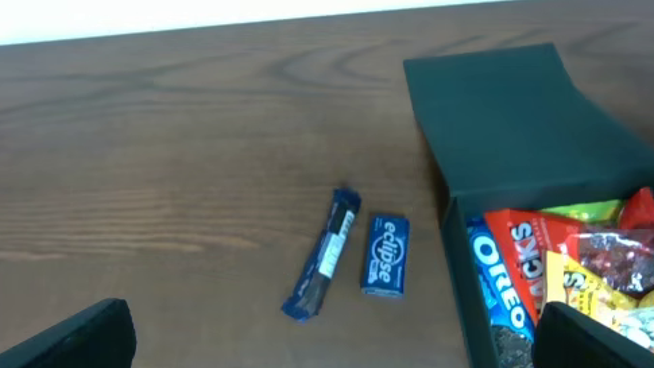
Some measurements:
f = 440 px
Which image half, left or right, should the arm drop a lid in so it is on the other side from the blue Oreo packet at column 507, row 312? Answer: Left.
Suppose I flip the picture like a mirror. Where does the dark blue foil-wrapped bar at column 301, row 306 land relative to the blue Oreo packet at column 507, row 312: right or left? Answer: Right.
